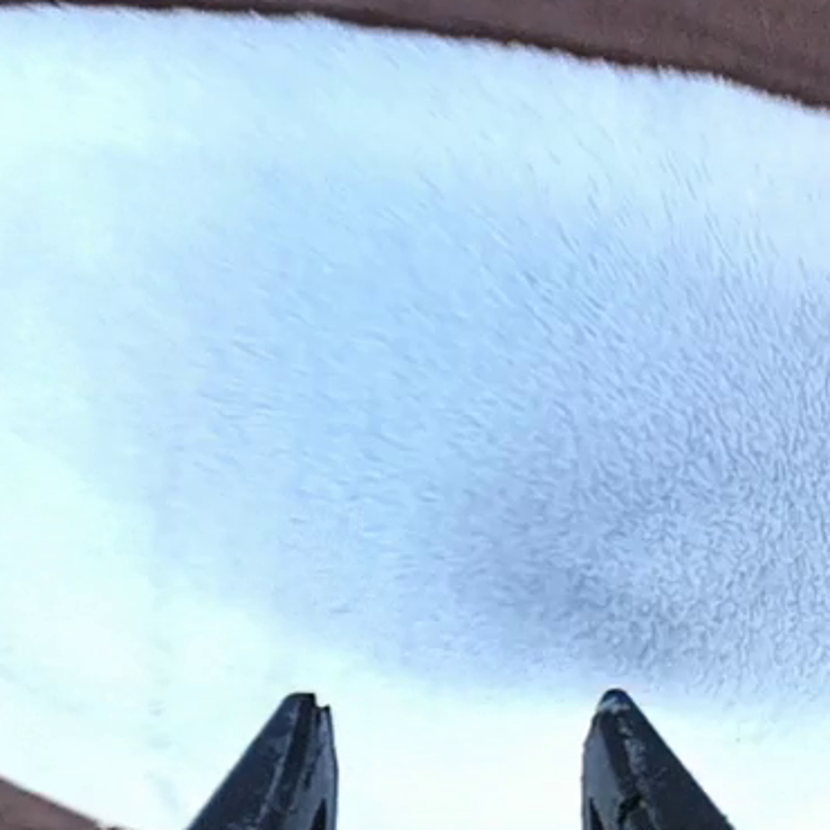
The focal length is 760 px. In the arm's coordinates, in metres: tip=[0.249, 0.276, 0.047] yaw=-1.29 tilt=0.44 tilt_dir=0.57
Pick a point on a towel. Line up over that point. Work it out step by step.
Towel: pixel (194, 369)
Spot straight below the gripper: (483, 633)
Error right in the image ≈ -0.051 m
Error up in the image ≈ 0.047 m
Image right, in the arm's axes = (cos(yaw), sin(yaw)) = (cos(-1.29), sin(-1.29)) = (0.277, -0.961)
Image up, in the arm's axes = (-sin(yaw), cos(yaw)) = (0.961, 0.277)
Move = error right × image right + error up × image up = -0.051 × (0.277, -0.961) + 0.047 × (0.961, 0.277) = (0.031, 0.062) m
Goal = tip + move = (0.249, 0.276) + (0.031, 0.062) = (0.280, 0.338) m
Length of the move = √(0.031² + 0.062²) = 0.069 m
Lined up already (within 0.02 m)? 0.069 ≥ 0.02, so no
